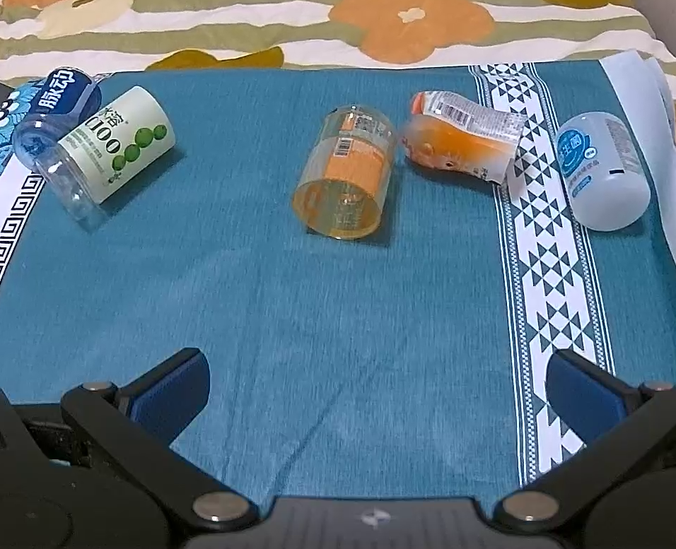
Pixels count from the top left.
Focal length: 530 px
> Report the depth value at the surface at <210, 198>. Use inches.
It's roughly 15.9 in from the lens.
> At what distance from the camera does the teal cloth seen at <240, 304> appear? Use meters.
Approximately 0.353 m.
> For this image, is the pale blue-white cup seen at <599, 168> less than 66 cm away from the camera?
yep
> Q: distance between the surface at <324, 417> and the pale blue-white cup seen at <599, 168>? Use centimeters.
It comes to 24.6 cm.
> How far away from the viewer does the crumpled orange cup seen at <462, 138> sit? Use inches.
14.1 in from the camera.
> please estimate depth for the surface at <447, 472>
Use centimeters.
28.5 cm.
